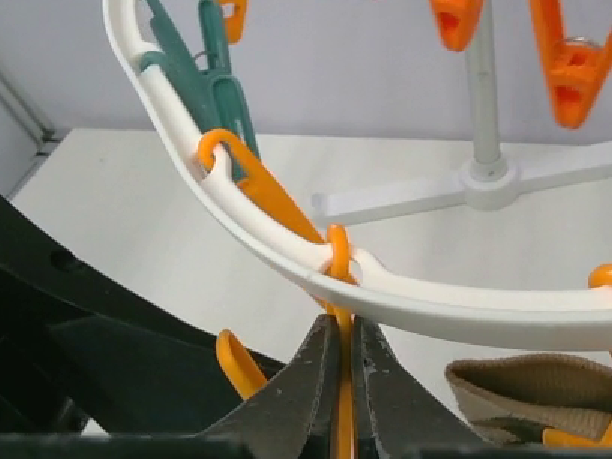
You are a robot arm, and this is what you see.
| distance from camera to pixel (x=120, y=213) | 73.7 cm |
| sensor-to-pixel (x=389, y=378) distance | 9.7 cm |
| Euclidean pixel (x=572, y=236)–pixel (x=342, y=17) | 30.9 cm |
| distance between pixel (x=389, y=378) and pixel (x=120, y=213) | 68.5 cm |
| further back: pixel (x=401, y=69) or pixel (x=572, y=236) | Pixel (x=401, y=69) |
